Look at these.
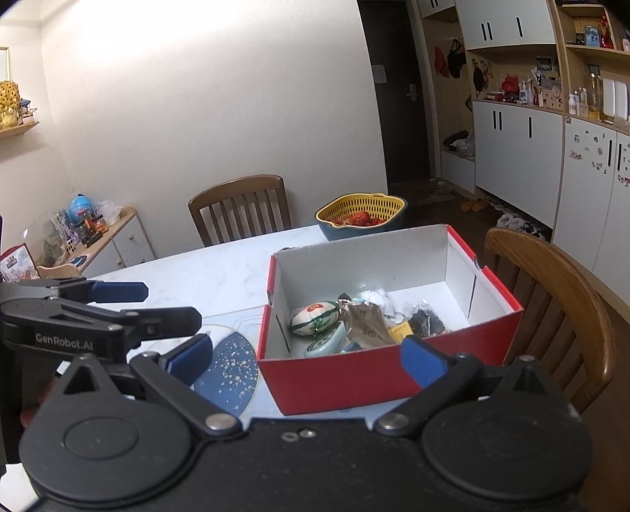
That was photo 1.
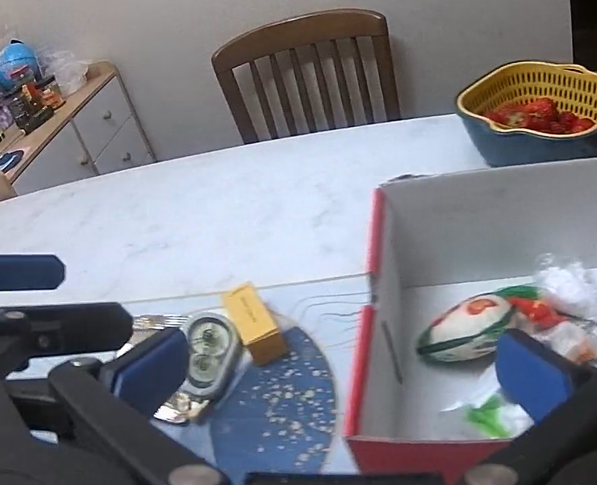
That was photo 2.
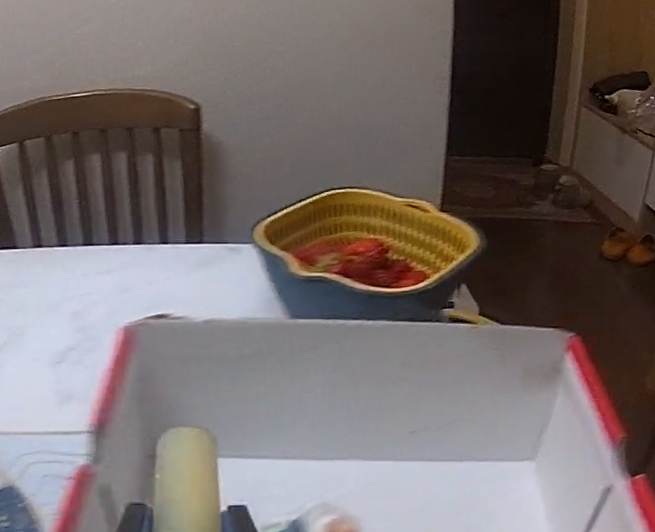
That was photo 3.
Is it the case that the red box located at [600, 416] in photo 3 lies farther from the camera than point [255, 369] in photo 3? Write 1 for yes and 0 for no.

0

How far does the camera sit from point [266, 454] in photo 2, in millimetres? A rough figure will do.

Roughly 345 millimeters

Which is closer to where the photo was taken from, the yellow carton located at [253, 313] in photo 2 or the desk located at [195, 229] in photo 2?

The yellow carton

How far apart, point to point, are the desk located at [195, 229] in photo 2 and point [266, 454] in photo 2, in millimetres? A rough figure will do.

Roughly 325 millimeters

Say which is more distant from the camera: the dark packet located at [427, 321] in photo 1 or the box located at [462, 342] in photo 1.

The dark packet

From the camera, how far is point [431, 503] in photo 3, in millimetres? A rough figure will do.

Roughly 412 millimeters

